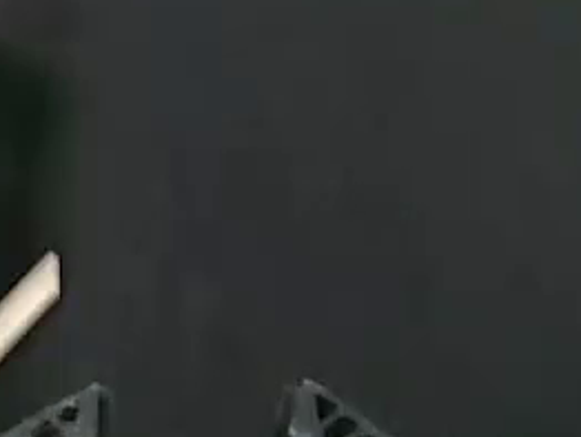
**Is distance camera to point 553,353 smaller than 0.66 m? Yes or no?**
yes

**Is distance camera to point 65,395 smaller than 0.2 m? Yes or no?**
no

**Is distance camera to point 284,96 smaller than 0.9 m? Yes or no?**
yes

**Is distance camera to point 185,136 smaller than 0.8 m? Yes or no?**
yes

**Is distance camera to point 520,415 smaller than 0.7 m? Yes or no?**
yes

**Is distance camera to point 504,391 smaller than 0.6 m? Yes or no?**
yes

